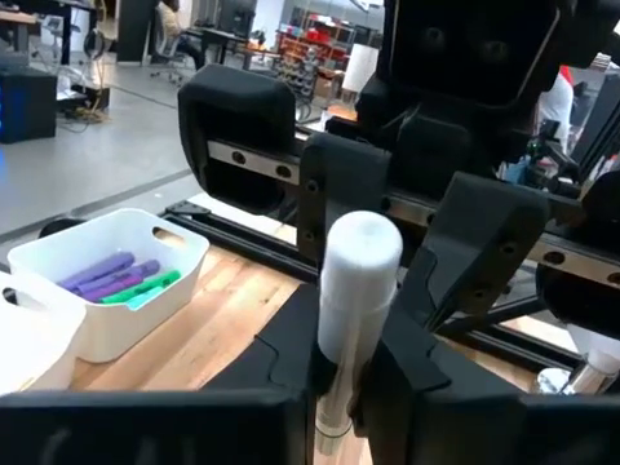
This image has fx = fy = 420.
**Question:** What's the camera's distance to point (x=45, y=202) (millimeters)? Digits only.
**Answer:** 2302

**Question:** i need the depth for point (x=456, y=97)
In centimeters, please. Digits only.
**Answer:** 14.3

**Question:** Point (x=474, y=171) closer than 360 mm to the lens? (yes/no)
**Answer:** yes

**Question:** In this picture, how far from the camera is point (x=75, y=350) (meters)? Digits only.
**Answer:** 0.369

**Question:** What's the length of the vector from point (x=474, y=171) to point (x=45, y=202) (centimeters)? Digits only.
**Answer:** 265.3

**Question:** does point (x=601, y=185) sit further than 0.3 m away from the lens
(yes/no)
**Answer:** no

